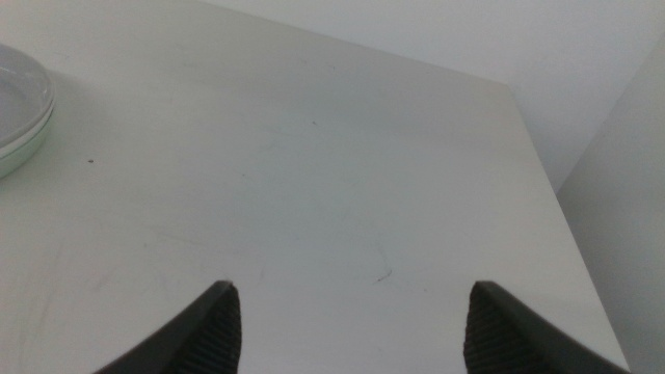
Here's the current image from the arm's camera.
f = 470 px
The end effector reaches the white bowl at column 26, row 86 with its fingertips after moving 24 cm left, 2 cm up and 26 cm forward.
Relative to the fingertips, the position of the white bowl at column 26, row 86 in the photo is higher.
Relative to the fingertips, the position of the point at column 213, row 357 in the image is lower.
